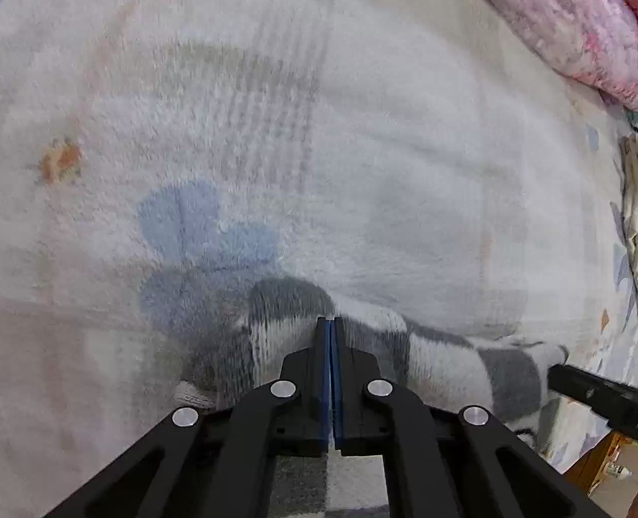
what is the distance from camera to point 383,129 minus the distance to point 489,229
Just about -45 mm.

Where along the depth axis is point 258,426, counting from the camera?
Maybe 62 mm.

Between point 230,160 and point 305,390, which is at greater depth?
Point 230,160 is farther.

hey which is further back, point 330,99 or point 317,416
Point 330,99 is deeper.

